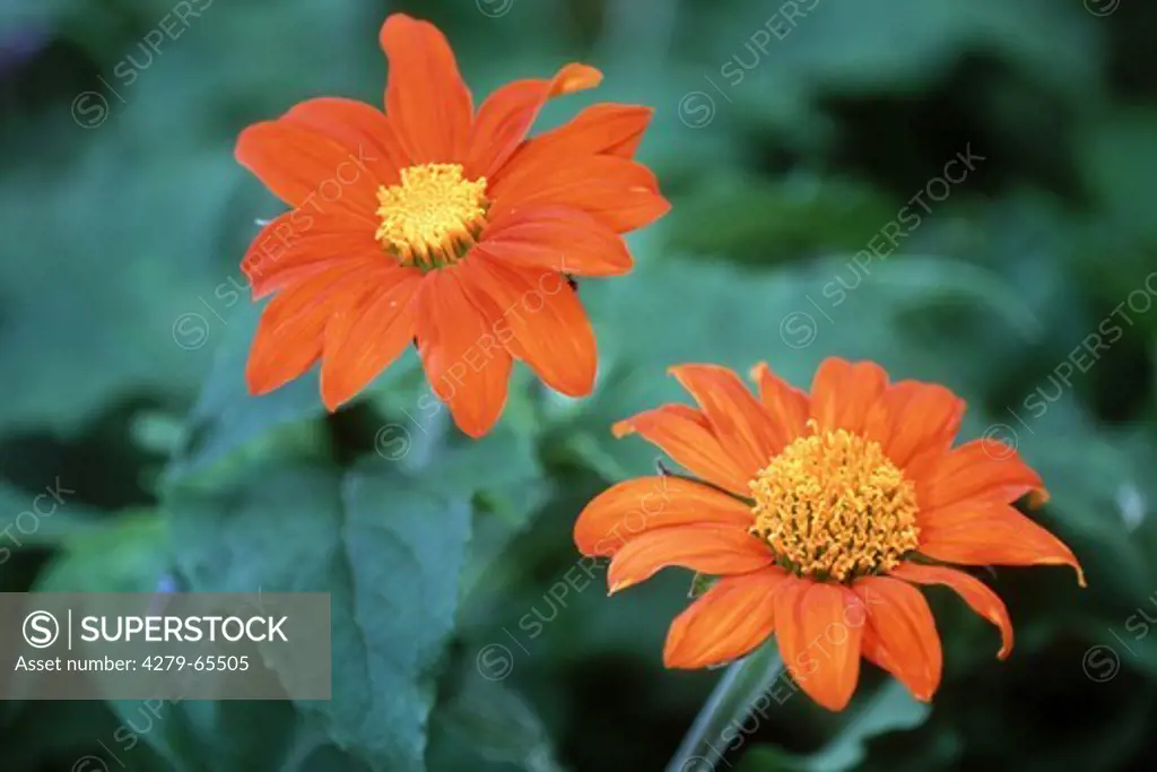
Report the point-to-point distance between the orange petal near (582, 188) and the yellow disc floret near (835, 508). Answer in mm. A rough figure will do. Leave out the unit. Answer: 63
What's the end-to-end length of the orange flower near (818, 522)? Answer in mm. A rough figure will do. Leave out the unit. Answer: 71
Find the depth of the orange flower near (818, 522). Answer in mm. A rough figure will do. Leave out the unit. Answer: 290
